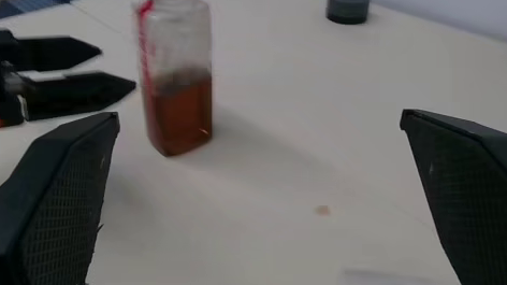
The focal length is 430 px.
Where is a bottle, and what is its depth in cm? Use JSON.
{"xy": [173, 19], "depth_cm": 32.1}
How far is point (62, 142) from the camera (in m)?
0.08
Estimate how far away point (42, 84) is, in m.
0.28
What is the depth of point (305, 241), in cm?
29.2
